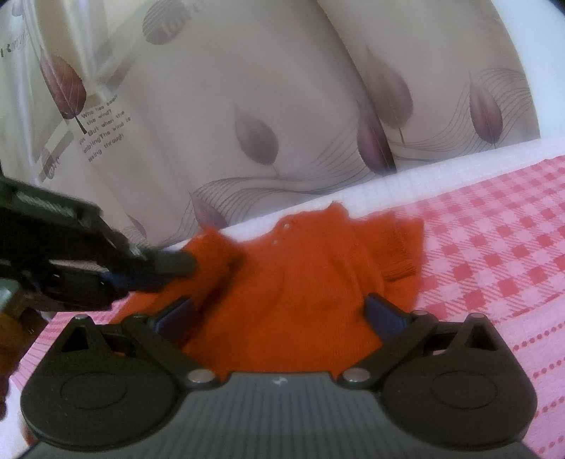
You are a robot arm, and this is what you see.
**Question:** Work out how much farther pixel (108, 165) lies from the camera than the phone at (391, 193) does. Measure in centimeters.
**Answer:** This photo doesn't show any phone.

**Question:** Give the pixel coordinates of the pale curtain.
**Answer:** (283, 106)

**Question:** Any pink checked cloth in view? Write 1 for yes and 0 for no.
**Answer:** 1

